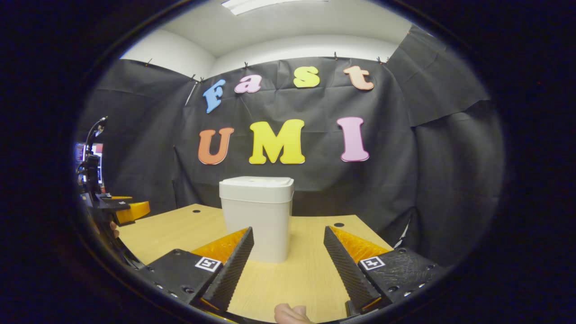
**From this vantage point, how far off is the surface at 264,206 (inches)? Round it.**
approximately 13 in

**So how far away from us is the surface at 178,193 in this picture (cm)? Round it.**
approximately 92 cm

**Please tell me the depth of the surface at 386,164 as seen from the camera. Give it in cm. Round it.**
approximately 69 cm

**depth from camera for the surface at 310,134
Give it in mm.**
approximately 814 mm

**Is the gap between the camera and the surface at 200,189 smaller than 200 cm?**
yes

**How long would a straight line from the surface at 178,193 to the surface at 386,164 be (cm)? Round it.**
approximately 153 cm

